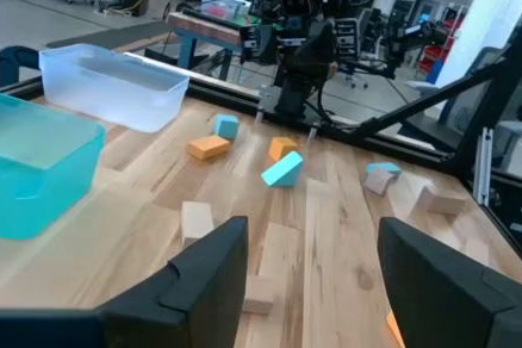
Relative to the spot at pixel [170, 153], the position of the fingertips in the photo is lower.
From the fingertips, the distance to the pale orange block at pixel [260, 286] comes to 23 centimetres.
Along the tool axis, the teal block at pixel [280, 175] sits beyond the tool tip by 38 centimetres.
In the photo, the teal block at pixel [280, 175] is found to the left of the gripper.
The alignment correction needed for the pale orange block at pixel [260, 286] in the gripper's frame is 3 centimetres to the left and 15 centimetres down.
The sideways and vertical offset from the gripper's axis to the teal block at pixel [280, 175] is 2 centimetres to the left and 13 centimetres down.
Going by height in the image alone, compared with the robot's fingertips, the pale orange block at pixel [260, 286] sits lower.
